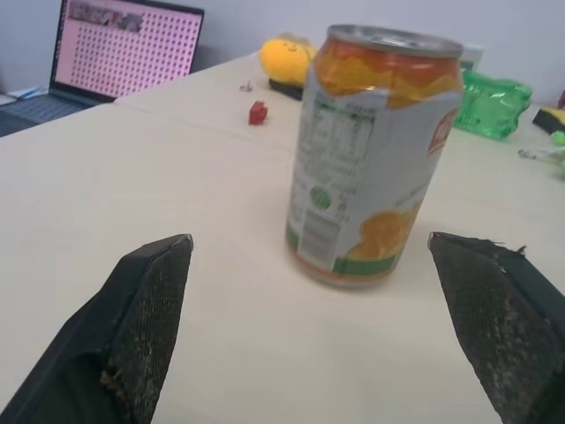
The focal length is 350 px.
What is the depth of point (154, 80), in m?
0.76
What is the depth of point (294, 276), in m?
0.18
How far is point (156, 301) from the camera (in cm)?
7.4
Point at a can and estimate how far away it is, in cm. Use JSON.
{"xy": [383, 90], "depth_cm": 13.1}
